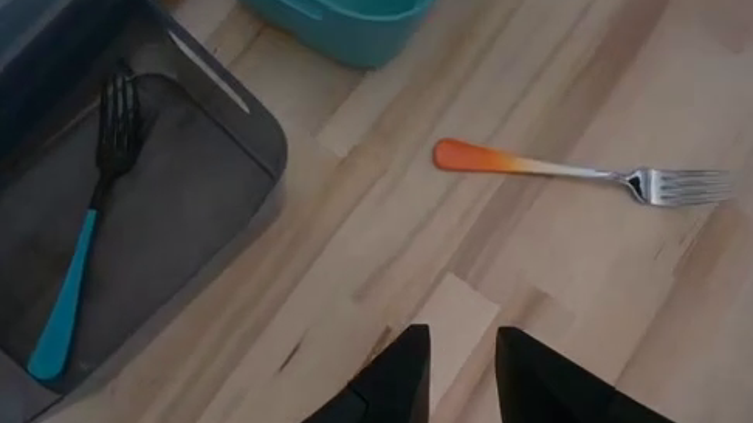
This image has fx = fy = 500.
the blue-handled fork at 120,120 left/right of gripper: left
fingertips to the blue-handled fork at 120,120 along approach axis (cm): 21.1
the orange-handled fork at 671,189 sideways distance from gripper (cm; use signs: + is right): 16.5
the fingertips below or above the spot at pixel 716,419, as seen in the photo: above
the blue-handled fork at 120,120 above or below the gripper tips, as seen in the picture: above
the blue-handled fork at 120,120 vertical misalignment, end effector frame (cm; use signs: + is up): 3.6
